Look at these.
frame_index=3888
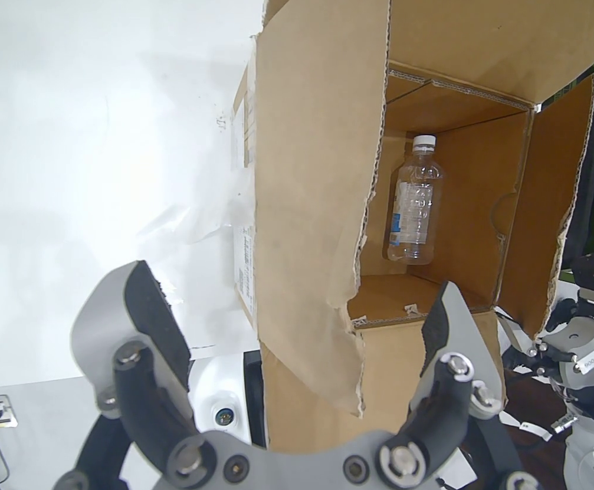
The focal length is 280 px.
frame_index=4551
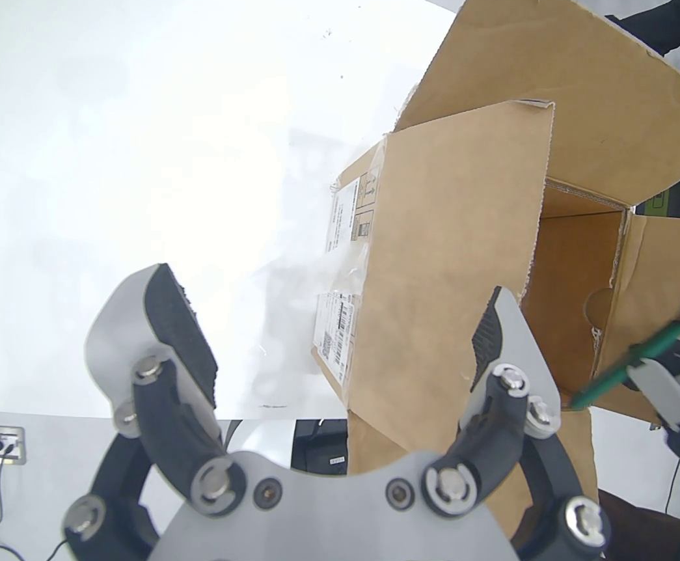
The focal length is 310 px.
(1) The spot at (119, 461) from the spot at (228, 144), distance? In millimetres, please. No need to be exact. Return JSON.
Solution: {"estimate_mm": 364}
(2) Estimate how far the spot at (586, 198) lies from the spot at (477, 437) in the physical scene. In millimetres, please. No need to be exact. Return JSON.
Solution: {"estimate_mm": 361}
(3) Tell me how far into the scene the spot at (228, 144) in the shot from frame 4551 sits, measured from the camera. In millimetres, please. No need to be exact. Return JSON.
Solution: {"estimate_mm": 362}
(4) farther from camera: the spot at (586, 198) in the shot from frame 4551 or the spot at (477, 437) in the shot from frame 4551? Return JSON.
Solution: {"estimate": "spot at (586, 198) in the shot from frame 4551"}
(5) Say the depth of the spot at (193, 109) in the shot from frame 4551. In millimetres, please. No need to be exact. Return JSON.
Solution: {"estimate_mm": 347}
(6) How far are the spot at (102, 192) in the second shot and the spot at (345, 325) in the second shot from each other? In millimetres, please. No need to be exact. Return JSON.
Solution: {"estimate_mm": 305}
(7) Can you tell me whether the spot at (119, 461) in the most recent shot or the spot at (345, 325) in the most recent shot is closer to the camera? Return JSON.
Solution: {"estimate": "spot at (119, 461) in the most recent shot"}
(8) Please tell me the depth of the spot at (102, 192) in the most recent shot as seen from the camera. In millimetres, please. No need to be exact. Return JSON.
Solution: {"estimate_mm": 330}
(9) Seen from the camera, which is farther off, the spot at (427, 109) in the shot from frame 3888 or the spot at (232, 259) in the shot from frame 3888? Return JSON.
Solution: {"estimate": "spot at (232, 259) in the shot from frame 3888"}
